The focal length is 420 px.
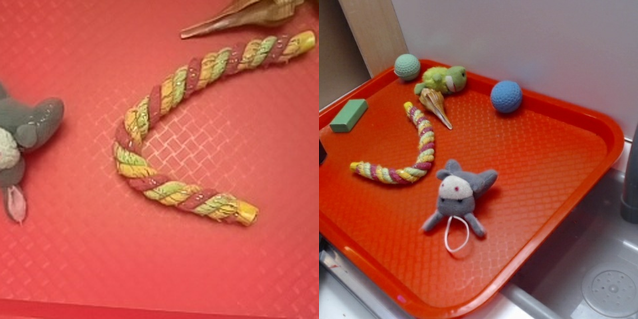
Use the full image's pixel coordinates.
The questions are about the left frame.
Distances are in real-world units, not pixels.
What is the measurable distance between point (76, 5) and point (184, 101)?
0.118 meters

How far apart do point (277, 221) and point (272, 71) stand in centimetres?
11.3

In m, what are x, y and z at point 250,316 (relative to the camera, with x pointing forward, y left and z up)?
(0.292, -0.066, -0.110)

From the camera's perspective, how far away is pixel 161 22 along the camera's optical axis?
1.131ft

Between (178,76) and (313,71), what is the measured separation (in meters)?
0.105

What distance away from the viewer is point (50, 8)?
1.135 feet

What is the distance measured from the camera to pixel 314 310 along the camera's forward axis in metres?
0.294

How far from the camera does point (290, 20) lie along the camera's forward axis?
0.343m

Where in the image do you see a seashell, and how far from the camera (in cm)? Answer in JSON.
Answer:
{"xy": [247, 8], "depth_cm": 33.3}

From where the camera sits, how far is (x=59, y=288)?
29.3 cm

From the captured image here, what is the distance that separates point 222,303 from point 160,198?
0.287 ft

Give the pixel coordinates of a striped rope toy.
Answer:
(134,125)

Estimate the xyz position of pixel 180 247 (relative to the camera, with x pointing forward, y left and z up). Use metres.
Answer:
(0.303, -0.016, -0.063)

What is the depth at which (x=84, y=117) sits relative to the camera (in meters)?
0.325

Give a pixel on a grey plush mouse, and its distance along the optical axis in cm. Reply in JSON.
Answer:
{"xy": [2, 143], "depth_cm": 28.0}

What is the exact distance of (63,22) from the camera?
1.126ft

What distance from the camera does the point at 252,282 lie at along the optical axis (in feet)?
0.978
